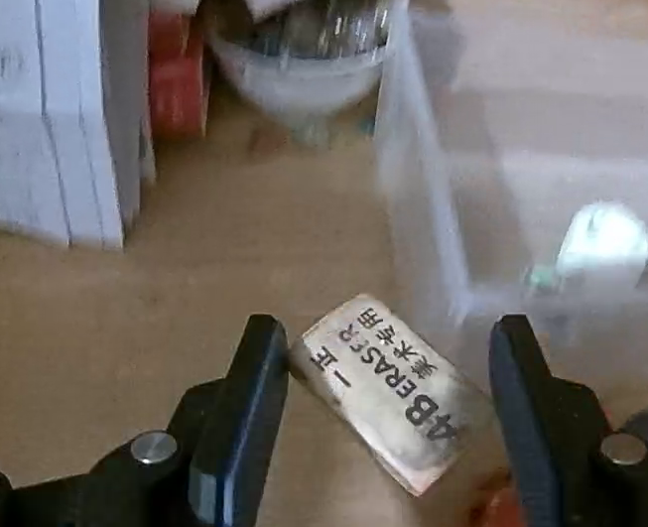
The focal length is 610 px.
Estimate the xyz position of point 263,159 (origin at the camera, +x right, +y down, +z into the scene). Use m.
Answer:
(-0.031, -0.052, 0.301)

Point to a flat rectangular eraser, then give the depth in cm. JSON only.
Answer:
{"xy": [392, 392], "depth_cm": 12.6}

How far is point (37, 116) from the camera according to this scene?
0.678 ft

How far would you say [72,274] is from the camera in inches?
9.72

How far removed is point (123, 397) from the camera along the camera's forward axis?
214mm

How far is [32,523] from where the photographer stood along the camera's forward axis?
0.241ft

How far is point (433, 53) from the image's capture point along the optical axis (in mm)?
269

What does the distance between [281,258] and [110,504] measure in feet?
0.64

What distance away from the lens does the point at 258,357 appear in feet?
0.35

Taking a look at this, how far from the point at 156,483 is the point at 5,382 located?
169 mm

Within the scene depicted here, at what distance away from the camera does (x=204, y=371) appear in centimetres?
22.4

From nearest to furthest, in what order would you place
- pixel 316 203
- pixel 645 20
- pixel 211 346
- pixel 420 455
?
pixel 420 455
pixel 211 346
pixel 316 203
pixel 645 20

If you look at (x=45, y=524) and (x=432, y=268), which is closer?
(x=45, y=524)

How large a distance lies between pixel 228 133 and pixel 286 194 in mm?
53

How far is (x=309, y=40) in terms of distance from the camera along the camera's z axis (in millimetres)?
267

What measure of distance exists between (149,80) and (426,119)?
5.24 inches

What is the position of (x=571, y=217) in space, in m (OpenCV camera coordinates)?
(0.123, -0.021, 0.288)

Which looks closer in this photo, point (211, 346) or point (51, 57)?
point (51, 57)
